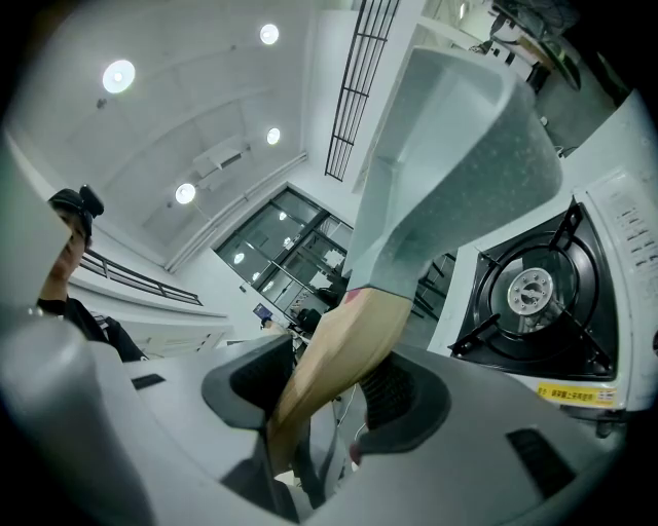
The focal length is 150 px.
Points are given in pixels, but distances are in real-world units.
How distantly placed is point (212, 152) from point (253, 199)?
6.604ft

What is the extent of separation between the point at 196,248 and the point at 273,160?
410.4 centimetres

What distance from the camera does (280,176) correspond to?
5254 millimetres

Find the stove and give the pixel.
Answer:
(535, 293)

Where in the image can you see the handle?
(344, 344)

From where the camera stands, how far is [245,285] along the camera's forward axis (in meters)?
3.910

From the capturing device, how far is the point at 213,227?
4.038 metres

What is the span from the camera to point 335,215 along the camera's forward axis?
5.284 metres

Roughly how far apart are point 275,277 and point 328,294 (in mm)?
1618

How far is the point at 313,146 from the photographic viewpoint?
4998 mm

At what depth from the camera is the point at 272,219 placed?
16.747 ft

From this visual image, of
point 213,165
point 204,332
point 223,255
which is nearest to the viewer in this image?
point 204,332

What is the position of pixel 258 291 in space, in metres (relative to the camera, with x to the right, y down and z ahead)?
(-1.935, 0.872, 4.132)

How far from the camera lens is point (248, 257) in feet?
14.732

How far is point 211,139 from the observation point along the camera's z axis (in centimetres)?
308.6

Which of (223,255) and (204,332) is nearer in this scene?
(204,332)

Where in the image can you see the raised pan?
(463, 155)

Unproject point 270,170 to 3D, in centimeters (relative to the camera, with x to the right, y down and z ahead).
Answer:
(-209.7, -338.8, 513.5)

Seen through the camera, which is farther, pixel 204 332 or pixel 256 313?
pixel 256 313

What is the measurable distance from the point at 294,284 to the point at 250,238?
213.0 cm
